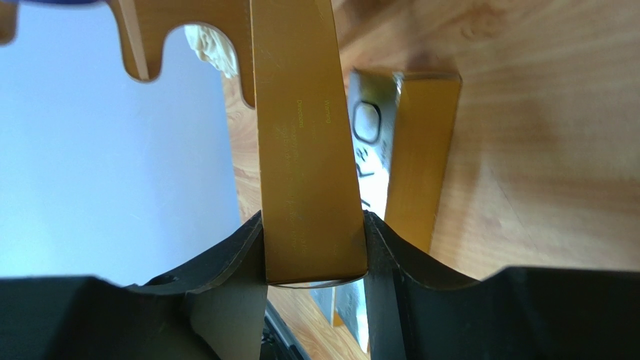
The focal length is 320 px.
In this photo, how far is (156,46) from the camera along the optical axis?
0.378m

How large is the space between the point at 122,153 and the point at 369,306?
0.777 meters

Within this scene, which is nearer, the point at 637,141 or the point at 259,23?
the point at 637,141

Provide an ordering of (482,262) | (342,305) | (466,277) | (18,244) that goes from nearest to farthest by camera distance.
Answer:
1. (466,277)
2. (482,262)
3. (342,305)
4. (18,244)

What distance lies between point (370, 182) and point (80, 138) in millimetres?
755

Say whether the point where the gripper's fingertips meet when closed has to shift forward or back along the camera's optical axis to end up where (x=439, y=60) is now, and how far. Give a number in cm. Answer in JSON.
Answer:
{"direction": "forward", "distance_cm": 3.0}

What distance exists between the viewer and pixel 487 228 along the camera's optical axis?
0.549 feet

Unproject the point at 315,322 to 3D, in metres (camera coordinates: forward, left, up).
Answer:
(0.423, 0.001, -0.189)

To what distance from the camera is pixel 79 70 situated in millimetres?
684

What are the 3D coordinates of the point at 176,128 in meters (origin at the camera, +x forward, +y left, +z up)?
(0.773, 0.336, 0.122)

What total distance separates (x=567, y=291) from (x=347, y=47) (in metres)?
0.257

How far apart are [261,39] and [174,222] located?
747 mm

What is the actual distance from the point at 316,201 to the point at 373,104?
7.4 cm

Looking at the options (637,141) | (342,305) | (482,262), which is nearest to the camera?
(637,141)

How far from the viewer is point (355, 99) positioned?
186 millimetres

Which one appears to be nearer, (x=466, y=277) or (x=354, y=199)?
(x=466, y=277)

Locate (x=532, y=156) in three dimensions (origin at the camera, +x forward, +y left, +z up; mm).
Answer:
(141, -96, 10)

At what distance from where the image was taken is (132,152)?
29.22 inches

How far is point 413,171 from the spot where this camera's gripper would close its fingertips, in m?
0.065

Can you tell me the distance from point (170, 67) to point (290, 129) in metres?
0.744

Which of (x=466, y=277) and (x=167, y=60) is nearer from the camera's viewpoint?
(x=466, y=277)

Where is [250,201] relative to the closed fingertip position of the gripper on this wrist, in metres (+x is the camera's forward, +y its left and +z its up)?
(0.515, 0.133, -0.030)

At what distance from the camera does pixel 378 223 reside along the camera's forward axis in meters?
0.120

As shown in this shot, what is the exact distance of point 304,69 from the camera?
5.56 inches

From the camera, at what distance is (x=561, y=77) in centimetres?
12.7

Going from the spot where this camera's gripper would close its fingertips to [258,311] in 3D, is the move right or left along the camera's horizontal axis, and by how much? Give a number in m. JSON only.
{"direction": "left", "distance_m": 0.020}

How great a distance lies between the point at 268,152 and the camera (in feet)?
0.424
